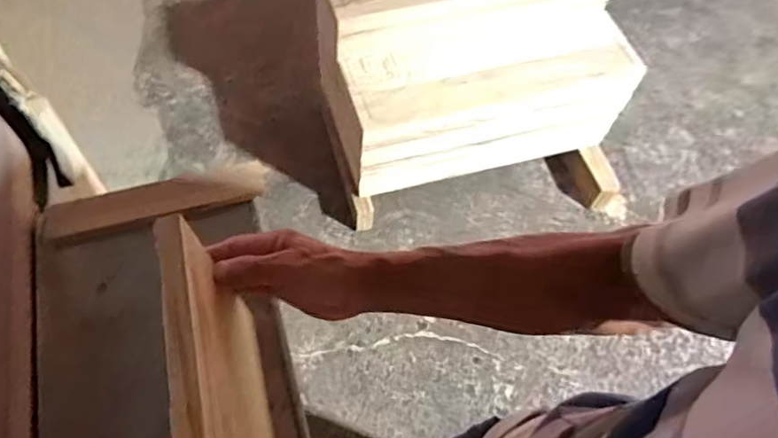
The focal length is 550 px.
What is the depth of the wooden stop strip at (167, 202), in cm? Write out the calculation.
Endpoints: (38, 229), (269, 177)
True size ~ 27.2 cm
Size in pixels = sqrt((269 - 38)**2 + (229 - 177)**2) = 237 px
Depth = focal length * true size / size in pixels = 550 * 27.2 / 237 = 63.1 cm
